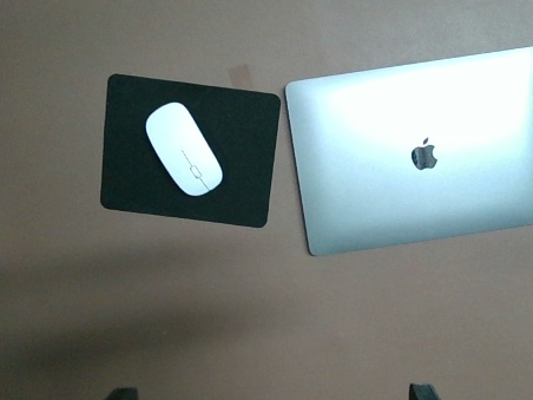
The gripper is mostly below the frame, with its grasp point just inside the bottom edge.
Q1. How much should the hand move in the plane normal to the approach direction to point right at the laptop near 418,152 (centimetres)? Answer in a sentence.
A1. The alignment correction needed for the laptop near 418,152 in the gripper frame is 14.4 centimetres right and 11.3 centimetres up.

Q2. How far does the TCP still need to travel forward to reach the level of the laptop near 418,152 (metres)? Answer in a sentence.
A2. Projected onto the approach axis, the distance from the fingertips to the laptop near 418,152 comes to 0.395 metres.

